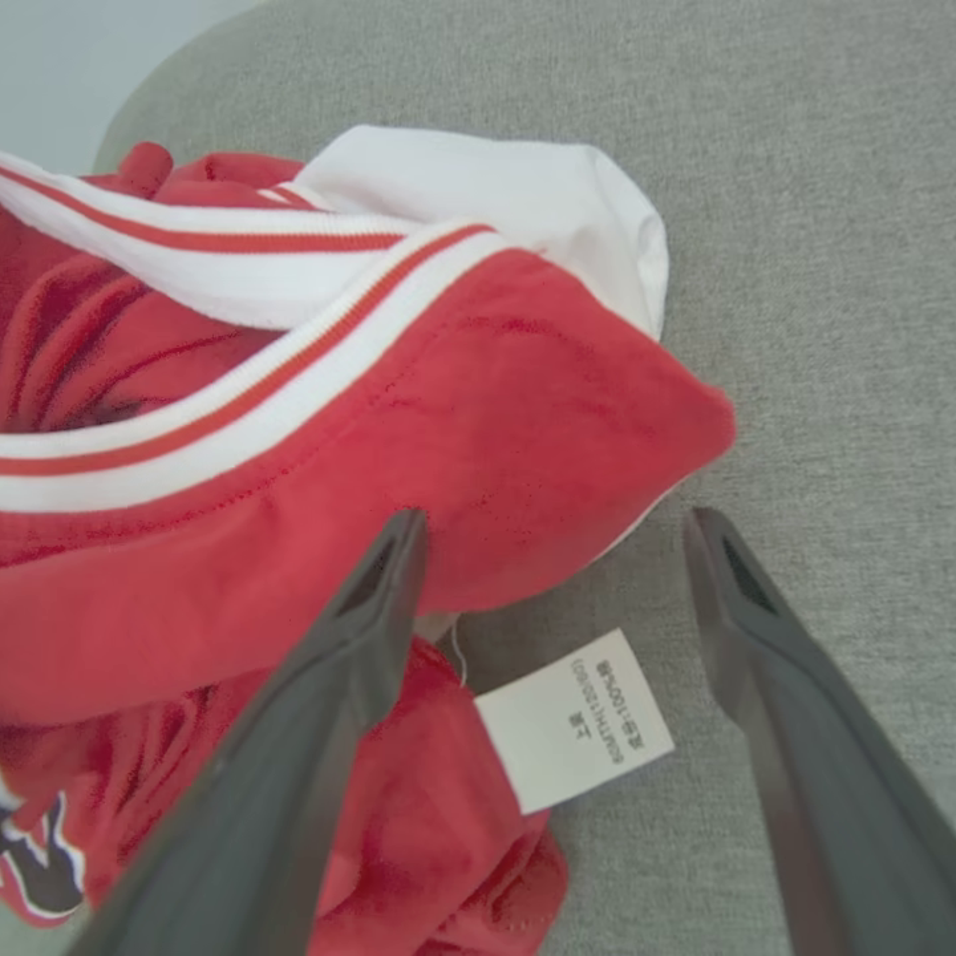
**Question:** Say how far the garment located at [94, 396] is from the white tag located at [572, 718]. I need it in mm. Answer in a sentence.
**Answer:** In the real scene, the garment located at [94, 396] and the white tag located at [572, 718] are separated by 113 mm, point to point.

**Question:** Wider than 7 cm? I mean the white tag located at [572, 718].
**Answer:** no

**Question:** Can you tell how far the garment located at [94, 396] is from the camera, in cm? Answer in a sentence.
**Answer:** From the lens, the garment located at [94, 396] is about 12.6 cm away.

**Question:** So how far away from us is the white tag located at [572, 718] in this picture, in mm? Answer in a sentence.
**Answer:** Along the camera's viewing axis, the white tag located at [572, 718] is 121 mm out.

